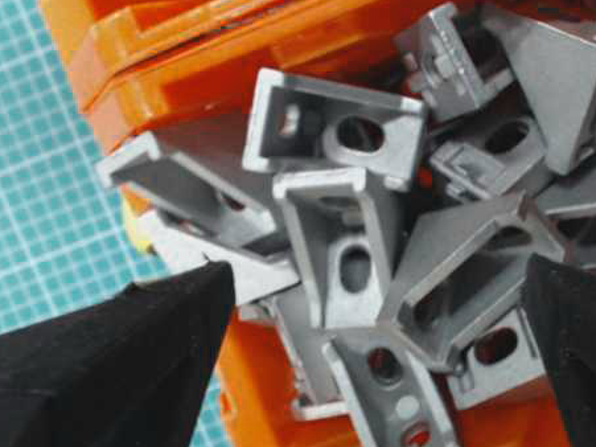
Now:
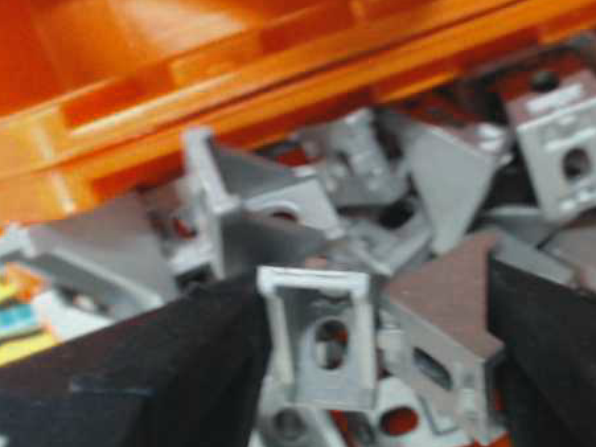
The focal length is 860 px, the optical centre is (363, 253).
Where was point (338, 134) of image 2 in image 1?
[426, 32]
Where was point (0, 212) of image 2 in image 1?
[104, 126]
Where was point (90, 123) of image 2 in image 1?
[159, 22]
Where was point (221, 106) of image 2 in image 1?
[289, 0]
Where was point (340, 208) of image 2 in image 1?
[446, 128]
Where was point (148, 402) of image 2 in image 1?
on the gripper
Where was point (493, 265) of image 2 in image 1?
moved
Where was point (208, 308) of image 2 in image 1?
on the gripper
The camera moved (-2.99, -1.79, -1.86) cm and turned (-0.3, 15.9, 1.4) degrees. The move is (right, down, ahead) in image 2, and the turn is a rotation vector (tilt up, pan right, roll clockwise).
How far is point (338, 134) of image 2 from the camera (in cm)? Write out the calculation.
In image 1: (426, 32)
Lens distortion: small
Without the rotation = (426, 32) rotated by (0.3, -15.9, -1.4) degrees = (179, 24)
Parallax in x = 179 - 338 = -159 px
Pixels from centre = 179 - 363 = -184 px
Depth = (focal length * move right - pixels from centre * move ahead) / parallax = (860 * (-2.99) - (-184) * (-1.86)) / (-159) = (-2571.4 - 342.24) / (-159) = -2913.64 / (-159) = 18.3 cm
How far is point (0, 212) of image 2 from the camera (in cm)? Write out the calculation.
In image 1: (104, 126)
Lens distortion: small
Without the rotation = (104, 126) rotated by (0.3, -15.9, -1.4) degrees = (-192, 114)
Parallax in x = -192 - 0 = -192 px
Pixels from centre = -192 - 363 = -555 px
Depth = (focal length * move right - pixels from centre * move ahead) / parallax = (860 * (-2.99) - (-555) * (-1.86)) / (-192) = (-2571.4 - 1032.3) / (-192) = -3603.7 / (-192) = 18.8 cm
